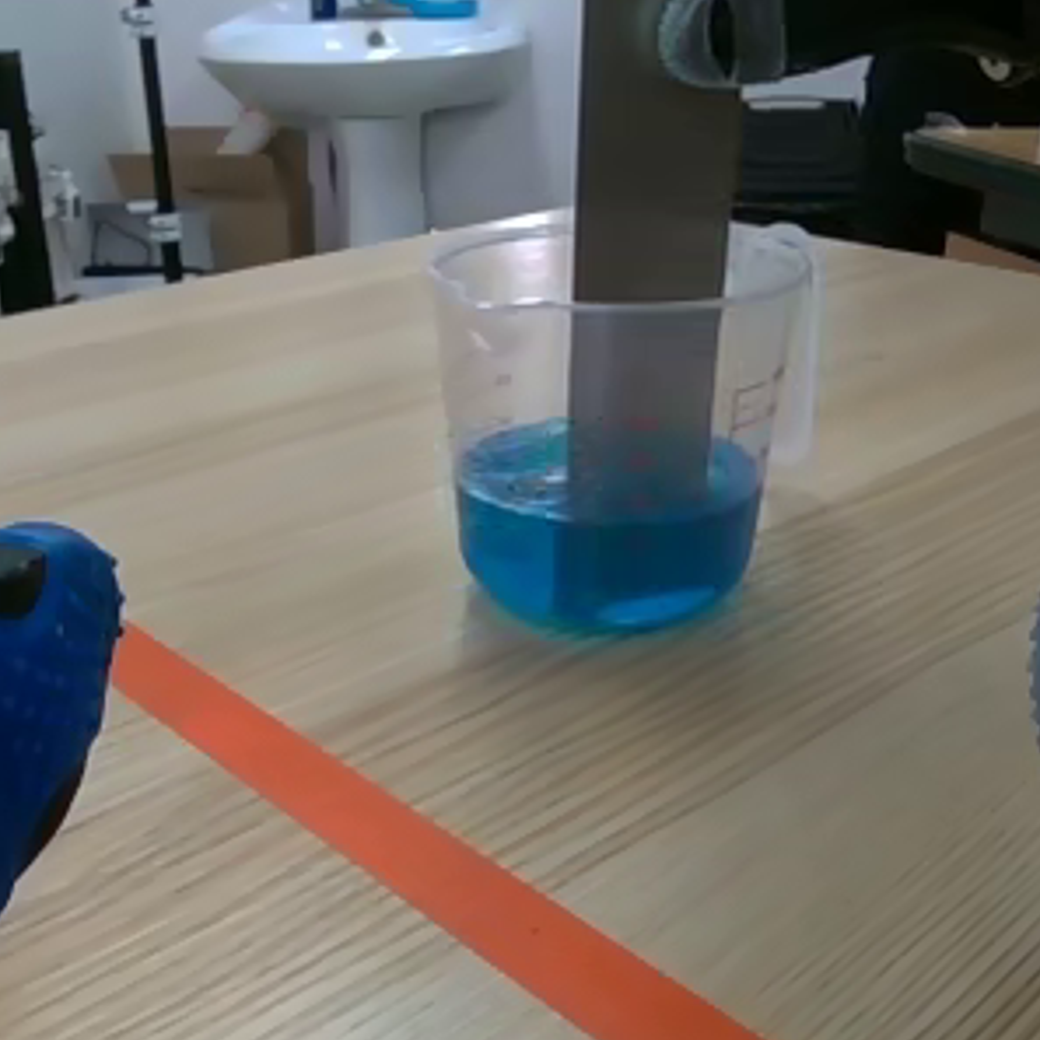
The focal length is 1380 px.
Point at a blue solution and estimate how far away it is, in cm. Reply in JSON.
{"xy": [649, 558], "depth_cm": 33.3}
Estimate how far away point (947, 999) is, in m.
0.227
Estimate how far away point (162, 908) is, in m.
0.251
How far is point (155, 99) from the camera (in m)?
2.126
